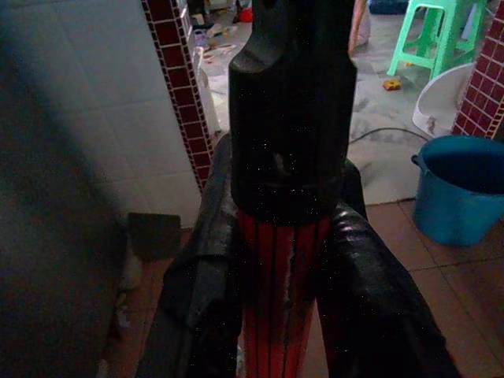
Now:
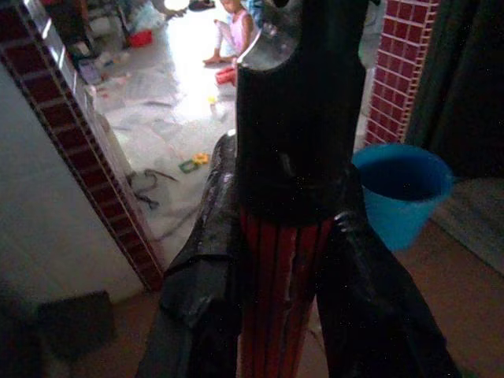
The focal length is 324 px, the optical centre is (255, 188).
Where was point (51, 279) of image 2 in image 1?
[142, 195]
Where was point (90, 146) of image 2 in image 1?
[191, 85]
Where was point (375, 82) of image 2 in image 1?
[474, 72]
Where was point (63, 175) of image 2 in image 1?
[167, 106]
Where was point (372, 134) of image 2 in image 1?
[460, 128]
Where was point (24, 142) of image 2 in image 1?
[145, 73]
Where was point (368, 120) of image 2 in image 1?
[459, 113]
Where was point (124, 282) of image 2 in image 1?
[194, 213]
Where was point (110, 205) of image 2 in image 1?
[197, 141]
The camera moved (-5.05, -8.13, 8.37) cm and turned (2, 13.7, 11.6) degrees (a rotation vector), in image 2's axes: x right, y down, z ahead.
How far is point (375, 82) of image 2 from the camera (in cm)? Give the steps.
Match in image 1: (474, 72)
Lens distortion: small
Without the rotation = (474, 72) rotated by (-2, -13.7, -11.6) degrees = (352, 67)
Shift in x = 352 - 375 = -23 px
Pixels from centre = 352 - 255 = 97 px
Depth = (focal length * move right - pixels from centre * move ahead) / shift = (324 * (-5.05) - 97 * 8.37) / (-23) = (-1636.2 - 811.89) / (-23) = -2448.09 / (-23) = 106.4 cm
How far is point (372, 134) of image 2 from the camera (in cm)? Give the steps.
Match in image 1: (460, 128)
Lens distortion: small
Without the rotation = (460, 128) rotated by (-2, -13.7, -11.6) degrees = (351, 117)
Shift in x = 351 - 372 = -21 px
Pixels from centre = 351 - 255 = 96 px
Depth = (focal length * move right - pixels from centre * move ahead) / shift = (324 * (-5.05) - 96 * 8.37) / (-21) = (-1636.2 - 803.52) / (-21) = -2439.72 / (-21) = 116.2 cm
